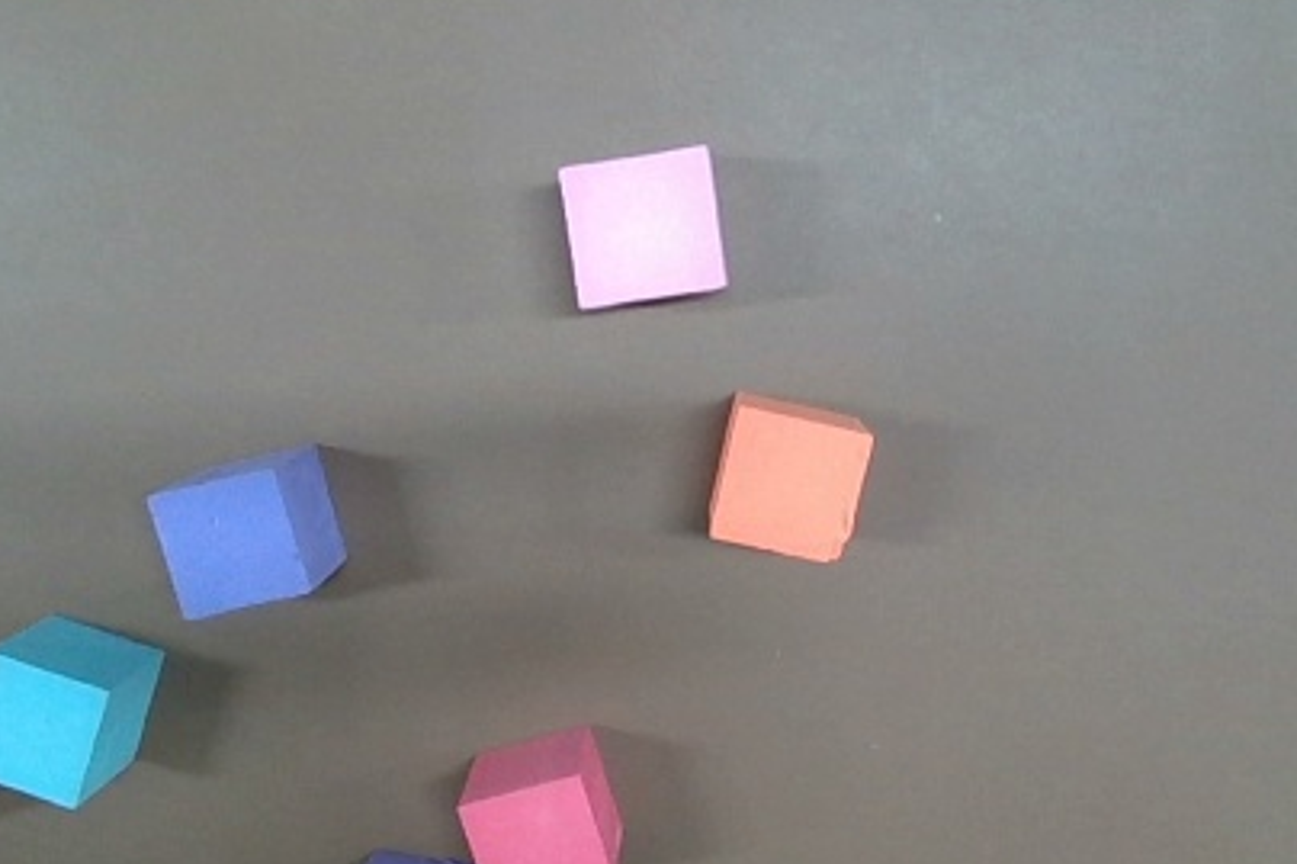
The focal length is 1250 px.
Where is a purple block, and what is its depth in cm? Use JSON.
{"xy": [245, 531], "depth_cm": 54.1}
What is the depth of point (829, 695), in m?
0.615
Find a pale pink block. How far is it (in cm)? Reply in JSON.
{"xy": [637, 210], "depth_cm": 51.6}
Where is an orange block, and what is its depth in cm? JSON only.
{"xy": [794, 464], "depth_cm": 53.1}
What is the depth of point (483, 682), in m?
0.615
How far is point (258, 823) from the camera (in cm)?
63.0
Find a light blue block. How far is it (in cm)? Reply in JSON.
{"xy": [59, 705], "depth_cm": 55.5}
